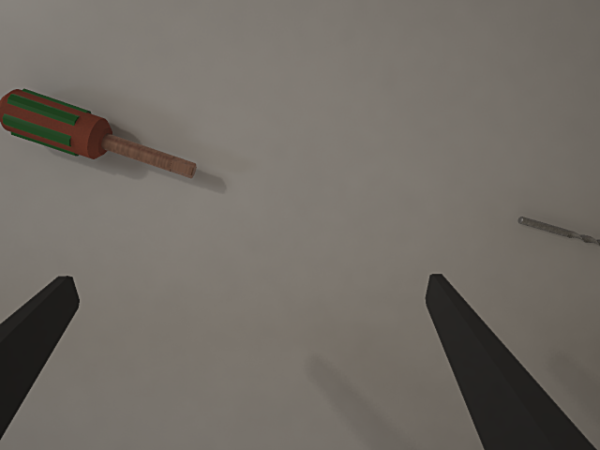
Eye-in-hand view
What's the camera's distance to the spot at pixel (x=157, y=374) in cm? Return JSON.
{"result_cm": 21.5}
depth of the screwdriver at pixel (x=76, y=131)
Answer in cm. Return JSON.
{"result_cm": 16.6}
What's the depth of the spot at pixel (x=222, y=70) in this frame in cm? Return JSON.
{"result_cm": 18.0}
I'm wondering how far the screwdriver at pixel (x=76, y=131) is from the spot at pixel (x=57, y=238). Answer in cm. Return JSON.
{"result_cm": 6.1}
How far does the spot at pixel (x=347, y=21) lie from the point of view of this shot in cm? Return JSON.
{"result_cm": 17.6}
